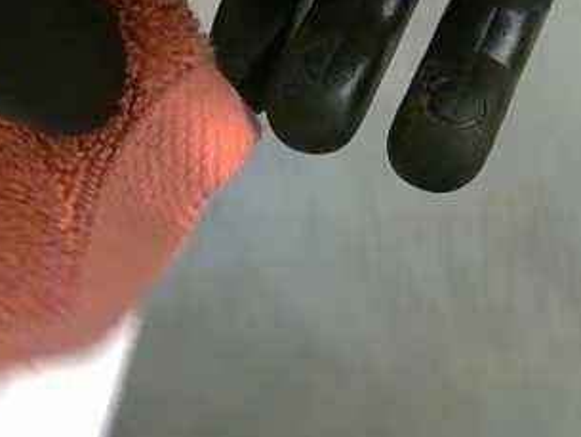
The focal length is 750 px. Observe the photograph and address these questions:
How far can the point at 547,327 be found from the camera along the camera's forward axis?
72.9cm

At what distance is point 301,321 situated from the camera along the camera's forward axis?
748mm

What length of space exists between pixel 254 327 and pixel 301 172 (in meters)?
0.183

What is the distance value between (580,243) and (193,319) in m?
0.363

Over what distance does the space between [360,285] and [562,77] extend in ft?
0.832

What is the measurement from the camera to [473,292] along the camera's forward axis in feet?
2.334

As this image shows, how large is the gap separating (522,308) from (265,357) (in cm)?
25.2

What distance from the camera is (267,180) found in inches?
26.03

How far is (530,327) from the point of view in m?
0.730

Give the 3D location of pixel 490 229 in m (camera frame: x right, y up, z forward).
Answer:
(0.170, -0.009, 0.671)

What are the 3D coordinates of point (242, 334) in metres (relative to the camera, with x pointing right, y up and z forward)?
(-0.049, -0.116, 0.765)

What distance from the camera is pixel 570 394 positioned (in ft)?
2.544

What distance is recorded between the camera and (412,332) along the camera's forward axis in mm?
746

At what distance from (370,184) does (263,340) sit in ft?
0.684

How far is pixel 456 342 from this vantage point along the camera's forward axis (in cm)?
74.9

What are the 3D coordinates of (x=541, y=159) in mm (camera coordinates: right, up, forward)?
(201, 48, 628)

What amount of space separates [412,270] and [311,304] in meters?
0.101

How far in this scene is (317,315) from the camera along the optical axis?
2.430 ft
